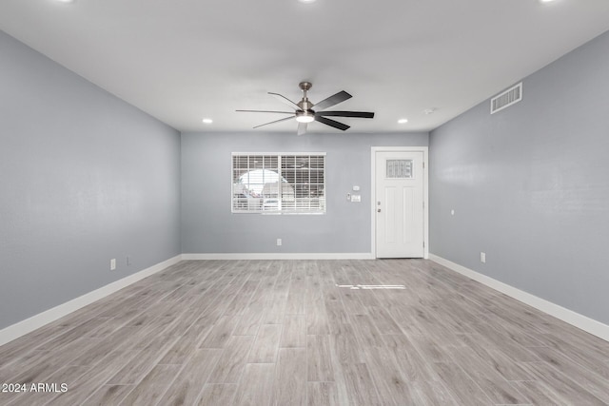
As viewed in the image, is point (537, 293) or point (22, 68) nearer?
point (22, 68)

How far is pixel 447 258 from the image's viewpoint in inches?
187

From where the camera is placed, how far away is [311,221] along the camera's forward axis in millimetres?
5387

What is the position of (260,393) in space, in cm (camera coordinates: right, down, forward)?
(-26, 113, 159)

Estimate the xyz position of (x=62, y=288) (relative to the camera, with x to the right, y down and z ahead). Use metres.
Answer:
(-2.45, 0.87, 2.71)

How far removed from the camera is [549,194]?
2.77 m

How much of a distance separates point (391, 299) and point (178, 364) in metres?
2.32

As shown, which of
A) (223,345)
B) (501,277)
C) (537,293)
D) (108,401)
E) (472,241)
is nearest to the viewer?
(108,401)

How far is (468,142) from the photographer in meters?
4.16

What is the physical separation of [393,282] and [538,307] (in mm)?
1563

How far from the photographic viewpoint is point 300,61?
2689 millimetres

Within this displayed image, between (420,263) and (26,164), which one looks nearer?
(26,164)

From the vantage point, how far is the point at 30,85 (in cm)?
243

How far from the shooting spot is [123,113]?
3697mm

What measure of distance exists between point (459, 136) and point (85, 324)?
5.46m

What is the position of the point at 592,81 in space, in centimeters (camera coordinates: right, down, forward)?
(254, -107, 236)

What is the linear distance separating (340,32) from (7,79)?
111 inches

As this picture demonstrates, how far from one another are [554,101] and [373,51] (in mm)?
1931

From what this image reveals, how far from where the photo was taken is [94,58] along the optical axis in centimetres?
262

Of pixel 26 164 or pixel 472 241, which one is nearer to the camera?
pixel 26 164

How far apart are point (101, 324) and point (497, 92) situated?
5189 millimetres

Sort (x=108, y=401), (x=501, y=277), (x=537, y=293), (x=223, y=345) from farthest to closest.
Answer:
(x=501, y=277) > (x=537, y=293) > (x=223, y=345) > (x=108, y=401)

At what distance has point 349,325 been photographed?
2471mm
